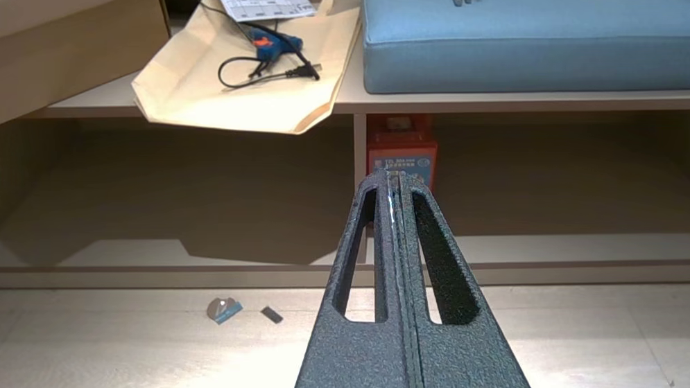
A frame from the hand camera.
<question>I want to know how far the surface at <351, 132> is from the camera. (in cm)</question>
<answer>118.1 centimetres.</answer>
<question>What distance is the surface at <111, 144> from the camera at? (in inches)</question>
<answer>47.3 inches.</answer>
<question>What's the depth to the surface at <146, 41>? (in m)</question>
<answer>0.760 metres.</answer>
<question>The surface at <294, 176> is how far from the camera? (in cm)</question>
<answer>107.7 centimetres.</answer>
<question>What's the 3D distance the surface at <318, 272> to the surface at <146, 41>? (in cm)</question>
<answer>51.2 centimetres.</answer>
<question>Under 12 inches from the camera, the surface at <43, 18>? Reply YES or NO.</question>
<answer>NO.</answer>
